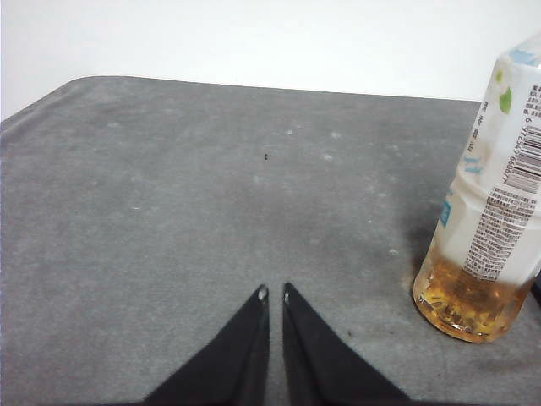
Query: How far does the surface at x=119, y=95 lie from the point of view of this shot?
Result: The surface at x=119, y=95 sits about 63.1cm away.
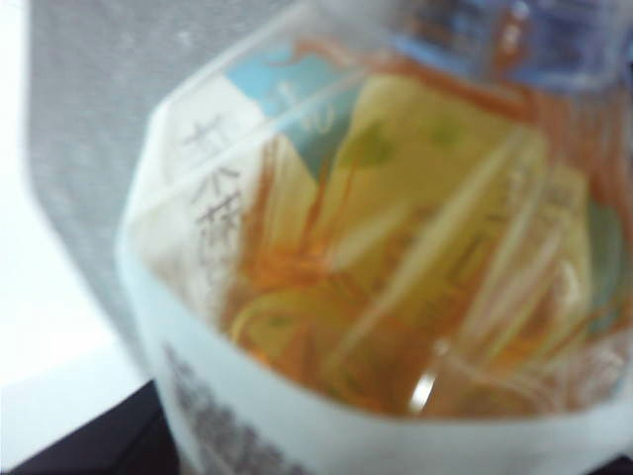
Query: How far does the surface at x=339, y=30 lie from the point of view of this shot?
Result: The surface at x=339, y=30 sits about 25.9cm away.
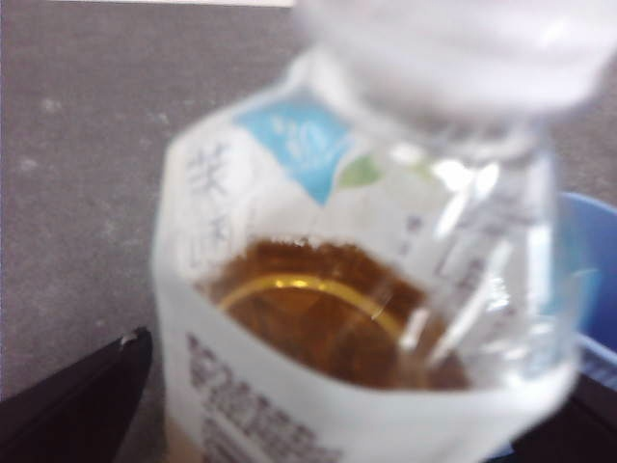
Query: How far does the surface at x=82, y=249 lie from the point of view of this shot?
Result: The surface at x=82, y=249 sits about 26.1cm away.
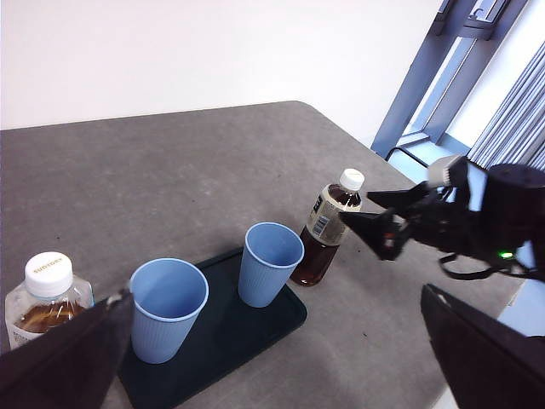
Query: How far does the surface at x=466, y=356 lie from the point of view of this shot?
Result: The surface at x=466, y=356 sits about 9.6cm away.
